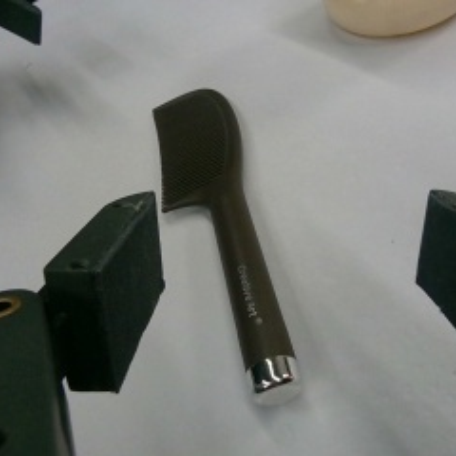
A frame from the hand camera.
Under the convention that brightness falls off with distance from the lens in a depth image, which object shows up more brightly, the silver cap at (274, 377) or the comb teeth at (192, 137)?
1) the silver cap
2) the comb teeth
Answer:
1)
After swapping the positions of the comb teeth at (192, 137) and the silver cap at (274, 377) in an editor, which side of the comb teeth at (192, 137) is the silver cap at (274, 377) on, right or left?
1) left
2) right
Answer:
1)
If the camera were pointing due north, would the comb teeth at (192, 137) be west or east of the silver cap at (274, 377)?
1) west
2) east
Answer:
1)
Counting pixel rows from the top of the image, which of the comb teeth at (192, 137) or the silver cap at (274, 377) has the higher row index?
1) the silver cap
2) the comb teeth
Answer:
1)
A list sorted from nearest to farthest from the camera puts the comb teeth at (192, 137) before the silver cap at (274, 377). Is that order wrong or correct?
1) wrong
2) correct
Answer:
1)
